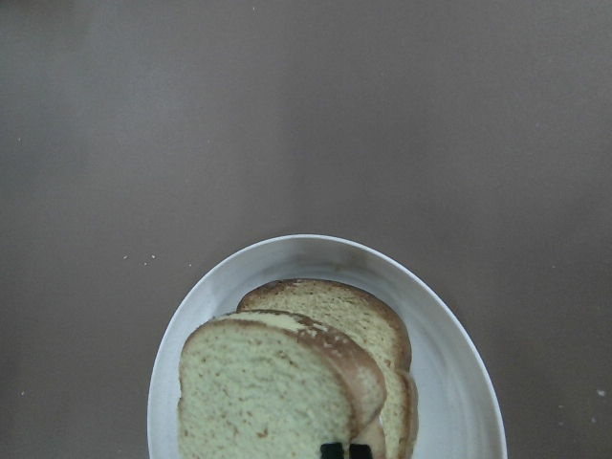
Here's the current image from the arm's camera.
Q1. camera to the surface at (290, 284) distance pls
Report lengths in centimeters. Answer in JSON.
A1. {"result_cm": 25.1}

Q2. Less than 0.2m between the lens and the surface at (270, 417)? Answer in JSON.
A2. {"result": true}

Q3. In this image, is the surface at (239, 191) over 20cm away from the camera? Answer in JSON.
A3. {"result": true}

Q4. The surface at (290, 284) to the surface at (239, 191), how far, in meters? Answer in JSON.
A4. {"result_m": 0.084}

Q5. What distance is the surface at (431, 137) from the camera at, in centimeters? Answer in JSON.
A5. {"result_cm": 24.8}

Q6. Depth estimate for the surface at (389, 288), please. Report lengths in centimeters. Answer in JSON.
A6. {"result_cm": 22.7}

